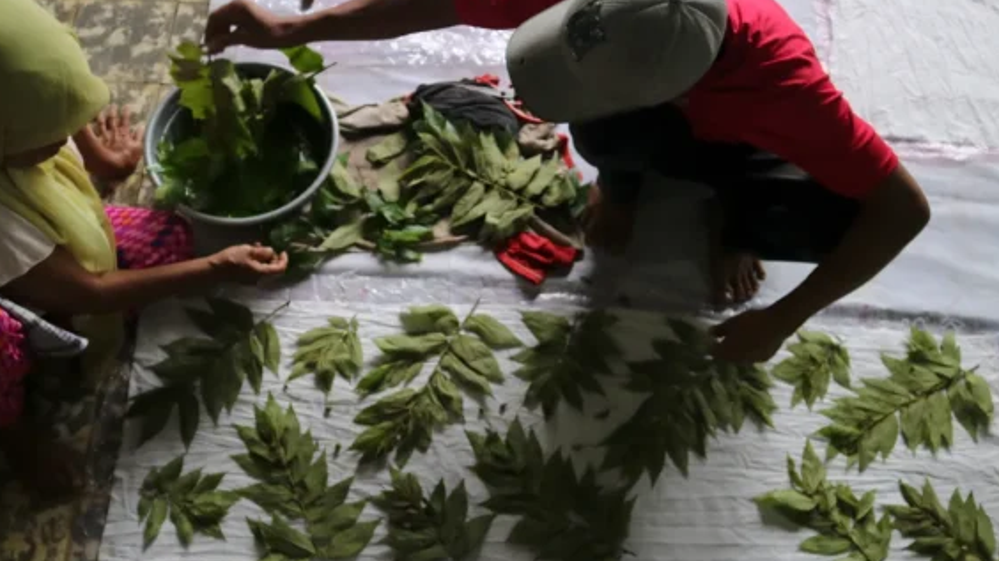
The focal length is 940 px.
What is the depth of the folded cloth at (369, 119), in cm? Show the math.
Edge pixels: (338, 124), (409, 112)
Real span: about 12.5 cm
Span in pixels = sqrt((409 - 338)^2 + (124 - 112)^2) = 72 px
Depth = focal length * real span / span in pixels = 940 * 12.5 / 72 = 163.2 cm
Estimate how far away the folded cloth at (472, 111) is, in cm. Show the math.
Edge pixels: (409, 97), (520, 121)
Real span: about 19.4 cm
Span in pixels = sqrt((520 - 409)^2 + (121 - 97)^2) = 114 px
Depth = focal length * real span / span in pixels = 940 * 19.4 / 114 = 160.0 cm
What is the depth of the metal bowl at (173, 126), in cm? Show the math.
Edge pixels: (144, 144), (339, 144)
Real span: about 30.6 cm
Span in pixels = 339 - 144 = 195 px
Depth = focal length * real span / span in pixels = 940 * 30.6 / 195 = 147.5 cm
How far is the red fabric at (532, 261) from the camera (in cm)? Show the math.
Edge pixels: (500, 245), (568, 272)
Real span: about 11.9 cm
Span in pixels = sqrt((568 - 500)^2 + (272 - 245)^2) = 73 px
Depth = focal length * real span / span in pixels = 940 * 11.9 / 73 = 153.2 cm
